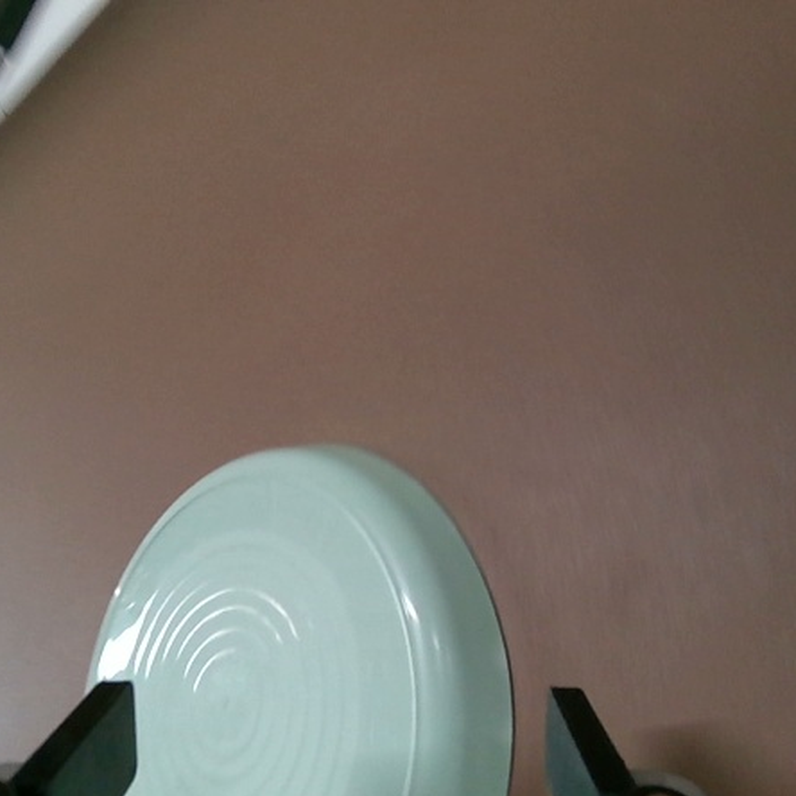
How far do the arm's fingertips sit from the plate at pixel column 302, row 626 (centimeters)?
Roughly 6.4 cm.

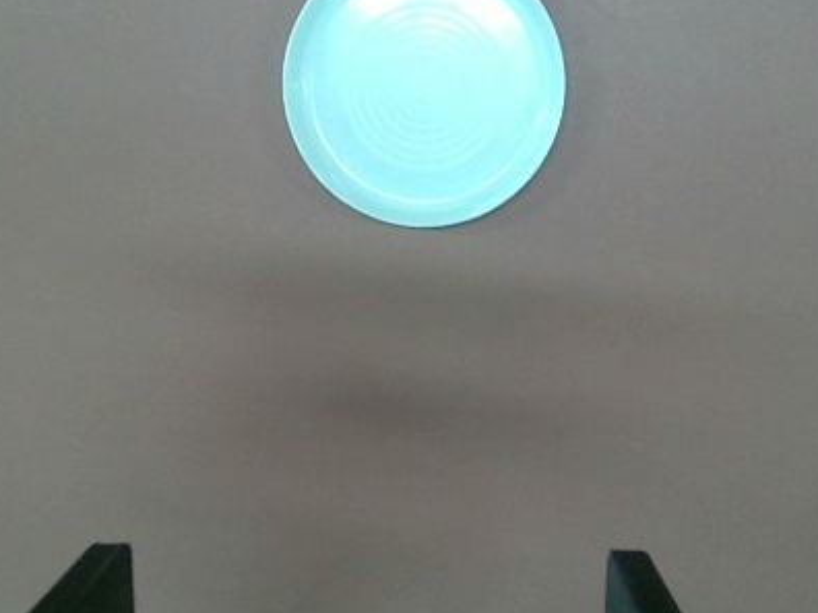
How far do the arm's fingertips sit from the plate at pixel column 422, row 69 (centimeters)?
Roughly 41.5 cm.

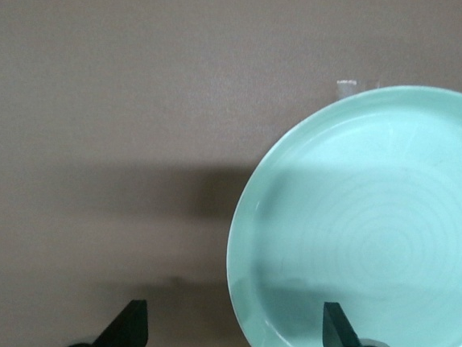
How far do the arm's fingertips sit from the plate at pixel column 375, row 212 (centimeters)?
Roughly 9.4 cm.

